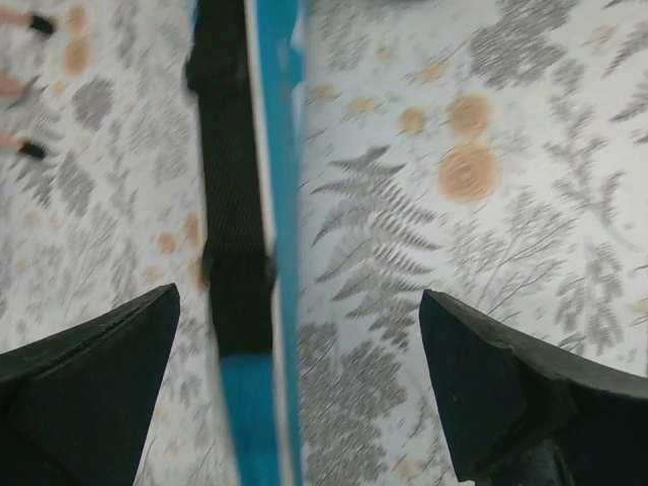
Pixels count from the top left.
what is distance of the point at (492,296) to the camera
Give it in cm. Don't use digits.

Thirty-one centimetres

I want to know how far the point at (568,344) is from the camera. Give it in cm. Don't use digits.

Twenty-nine centimetres

Estimate, in the real 3D scene, the distance from the point at (75,178) to the point at (164,79). Give it in cm. Don't use digits.

Fifteen centimetres

Tell me the distance between the camera and the point at (164,79). Give it in cm. Don't use digits.

Forty-one centimetres

